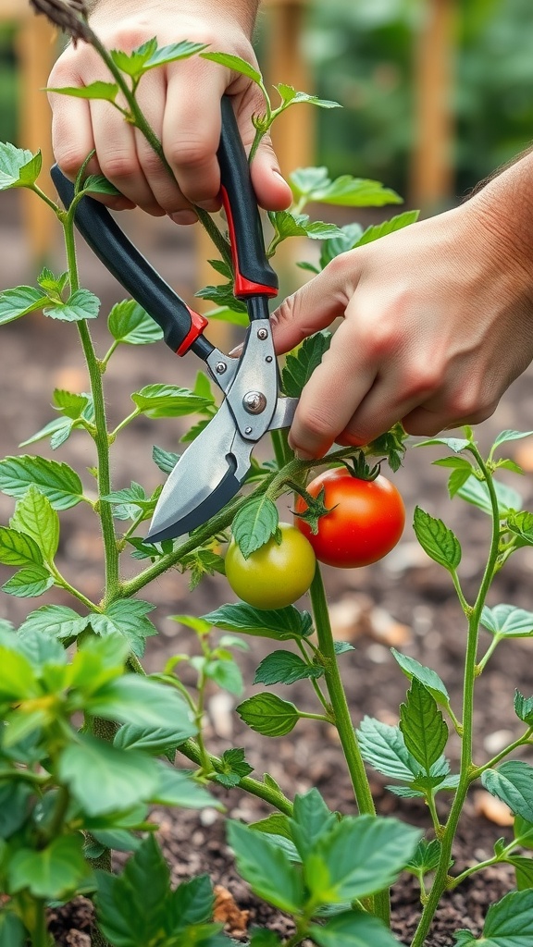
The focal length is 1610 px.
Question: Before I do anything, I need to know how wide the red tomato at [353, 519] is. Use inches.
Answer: 2.0 in

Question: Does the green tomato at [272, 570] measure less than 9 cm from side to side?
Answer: yep

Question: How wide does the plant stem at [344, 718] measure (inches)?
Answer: 0.3 in

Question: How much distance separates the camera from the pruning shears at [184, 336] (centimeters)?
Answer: 75.8 cm

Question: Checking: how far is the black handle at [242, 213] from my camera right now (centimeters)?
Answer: 74.5 cm

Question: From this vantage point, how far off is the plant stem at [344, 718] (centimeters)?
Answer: 75.7 cm

